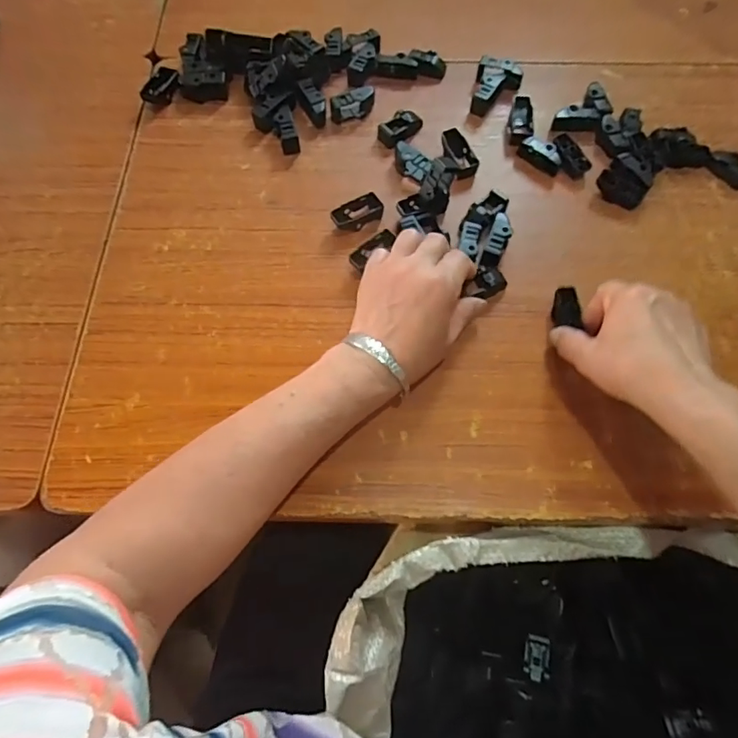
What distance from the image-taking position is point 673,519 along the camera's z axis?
37.7cm

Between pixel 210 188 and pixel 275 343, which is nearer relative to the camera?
pixel 275 343

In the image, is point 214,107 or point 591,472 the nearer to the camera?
point 591,472

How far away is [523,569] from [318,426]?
239mm

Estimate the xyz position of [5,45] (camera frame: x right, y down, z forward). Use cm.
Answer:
(-41.6, -36.9, 57.8)

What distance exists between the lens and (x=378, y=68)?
1.818 feet

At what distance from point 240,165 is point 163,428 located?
0.28 m

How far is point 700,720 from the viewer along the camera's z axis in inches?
15.39

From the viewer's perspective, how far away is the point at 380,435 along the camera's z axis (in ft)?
1.33

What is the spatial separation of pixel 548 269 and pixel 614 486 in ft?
0.67

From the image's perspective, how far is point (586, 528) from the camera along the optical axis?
40.2cm

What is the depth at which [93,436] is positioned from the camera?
1.312 ft

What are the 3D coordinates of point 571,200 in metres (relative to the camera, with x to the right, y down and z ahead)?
(0.201, -0.167, 0.501)

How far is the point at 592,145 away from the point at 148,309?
1.561 feet

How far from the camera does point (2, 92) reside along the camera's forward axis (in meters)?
0.55

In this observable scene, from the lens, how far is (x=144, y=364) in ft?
1.40

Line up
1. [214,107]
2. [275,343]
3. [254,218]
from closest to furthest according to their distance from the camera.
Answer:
[275,343], [254,218], [214,107]

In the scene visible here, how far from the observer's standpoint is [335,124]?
53.6 cm

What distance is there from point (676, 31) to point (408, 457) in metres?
0.61

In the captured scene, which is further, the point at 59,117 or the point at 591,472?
the point at 59,117

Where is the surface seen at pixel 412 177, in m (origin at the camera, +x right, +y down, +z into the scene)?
(0.044, -0.193, 0.510)

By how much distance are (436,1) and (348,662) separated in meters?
0.73

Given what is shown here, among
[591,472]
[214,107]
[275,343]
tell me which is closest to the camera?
[591,472]
